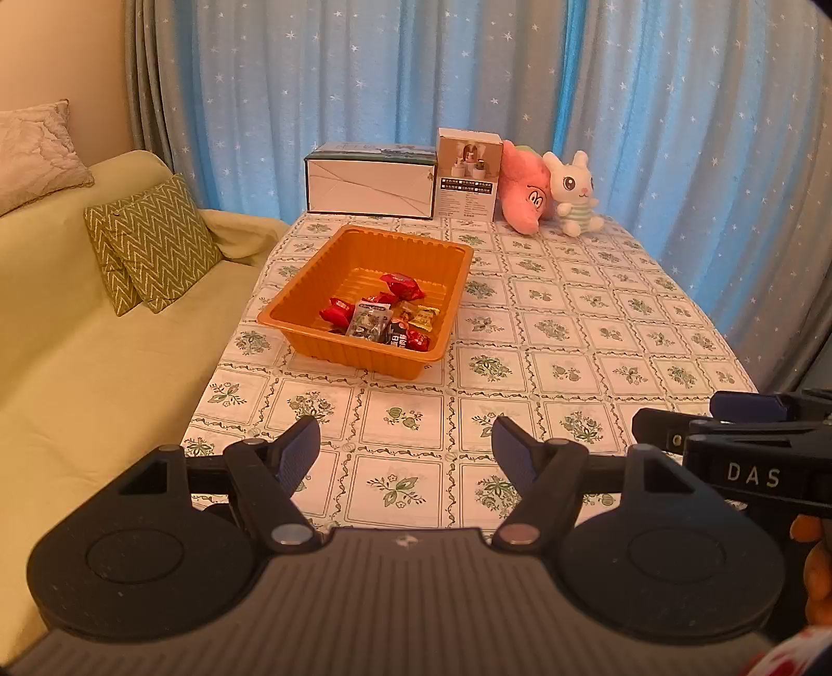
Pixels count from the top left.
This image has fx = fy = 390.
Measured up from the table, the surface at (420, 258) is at 3.3 cm.
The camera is 32.8 cm above the table.
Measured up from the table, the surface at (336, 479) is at 0.0 cm.
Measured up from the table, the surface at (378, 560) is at 26.5 cm.
